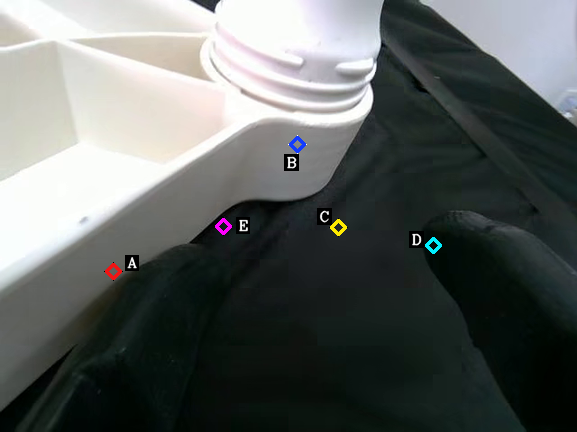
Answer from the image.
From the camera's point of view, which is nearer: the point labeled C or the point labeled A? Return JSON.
{"result": "point labeled A"}
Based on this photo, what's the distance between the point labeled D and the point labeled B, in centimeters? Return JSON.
{"result_cm": 4.9}
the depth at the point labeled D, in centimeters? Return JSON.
{"result_cm": 9.7}
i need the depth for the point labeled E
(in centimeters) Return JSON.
{"result_cm": 12.6}
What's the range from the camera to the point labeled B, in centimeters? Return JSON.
{"result_cm": 11.3}
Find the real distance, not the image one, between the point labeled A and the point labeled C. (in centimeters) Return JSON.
{"result_cm": 8.8}
